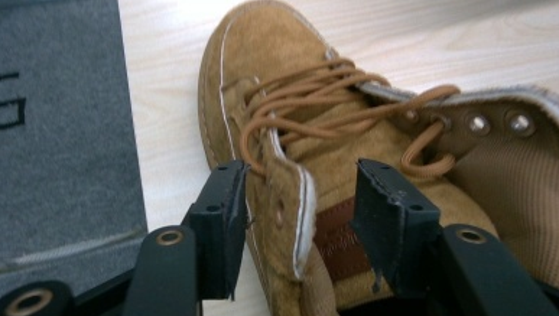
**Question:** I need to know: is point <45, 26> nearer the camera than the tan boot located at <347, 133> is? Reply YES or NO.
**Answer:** NO

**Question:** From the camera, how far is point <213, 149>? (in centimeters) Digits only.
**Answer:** 20.3

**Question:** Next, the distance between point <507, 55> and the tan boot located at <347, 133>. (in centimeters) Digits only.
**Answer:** 25.4

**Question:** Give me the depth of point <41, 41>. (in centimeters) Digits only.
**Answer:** 104.0

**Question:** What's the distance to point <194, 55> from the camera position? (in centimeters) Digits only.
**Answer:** 26.8

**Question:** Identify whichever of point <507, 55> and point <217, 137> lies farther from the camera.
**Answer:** point <507, 55>

